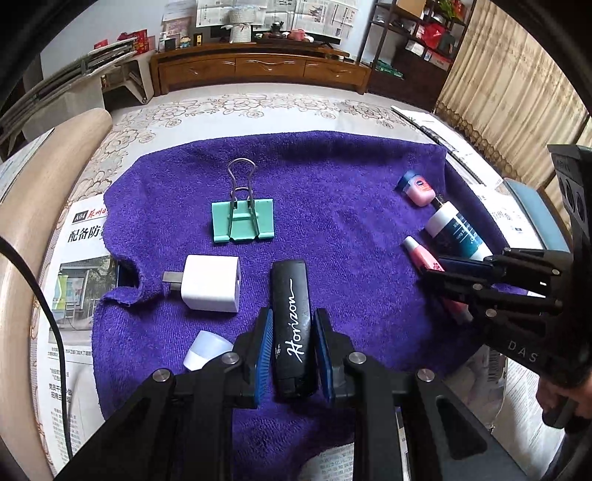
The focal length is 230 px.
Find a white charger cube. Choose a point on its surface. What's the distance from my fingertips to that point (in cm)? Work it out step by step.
Where the fingertips would meet: at (292, 317), depth: about 13.1 cm
White charger cube: at (210, 286), depth: about 10.4 cm
Forward = object depth - fingertip depth = 10.4 - 13.1 = -2.7 cm
Right of the fingertips: about -3.9 cm
Down from the fingertips: about -2.1 cm
Straight-line distance = sqrt(forward^2 + right^2 + down^2) = sqrt((-2.7)^2 + (-3.9)^2 + (-2.1)^2) = 5.2 cm
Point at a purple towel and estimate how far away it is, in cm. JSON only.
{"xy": [340, 216], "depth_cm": 17.2}
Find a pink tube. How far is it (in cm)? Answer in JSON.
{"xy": [420, 256], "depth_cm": 15.2}
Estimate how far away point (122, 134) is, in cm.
22.0
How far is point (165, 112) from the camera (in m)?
0.256
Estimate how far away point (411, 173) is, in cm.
19.4
